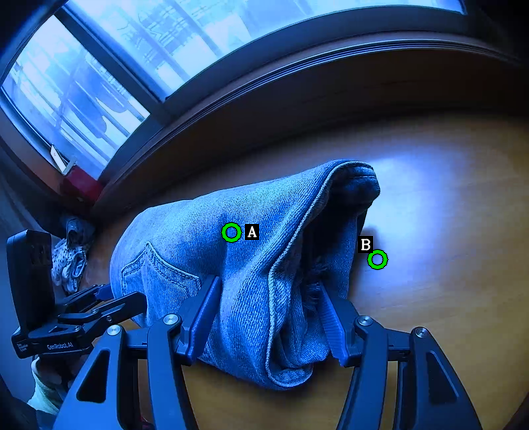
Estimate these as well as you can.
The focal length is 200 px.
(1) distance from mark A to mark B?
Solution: roughly 10.9 centimeters
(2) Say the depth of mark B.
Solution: roughly 13.5 centimeters
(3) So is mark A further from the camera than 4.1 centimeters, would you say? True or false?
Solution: true
